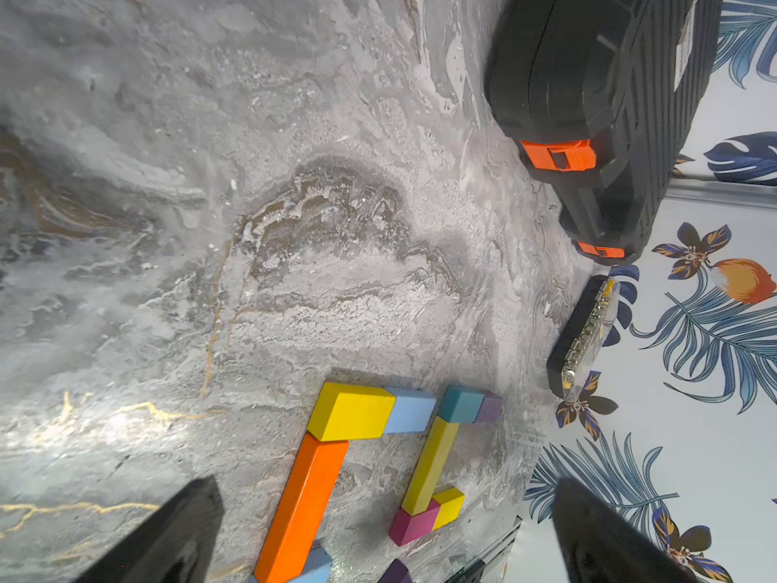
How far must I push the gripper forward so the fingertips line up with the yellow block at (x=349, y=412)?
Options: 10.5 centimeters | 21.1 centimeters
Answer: 10.5 centimeters
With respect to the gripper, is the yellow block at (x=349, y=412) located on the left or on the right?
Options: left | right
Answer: left
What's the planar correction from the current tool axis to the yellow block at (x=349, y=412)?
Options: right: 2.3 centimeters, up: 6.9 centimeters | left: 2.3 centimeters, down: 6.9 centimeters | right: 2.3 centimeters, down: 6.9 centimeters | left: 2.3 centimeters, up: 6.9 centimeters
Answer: left: 2.3 centimeters, down: 6.9 centimeters
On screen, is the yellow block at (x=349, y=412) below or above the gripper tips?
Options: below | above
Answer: above
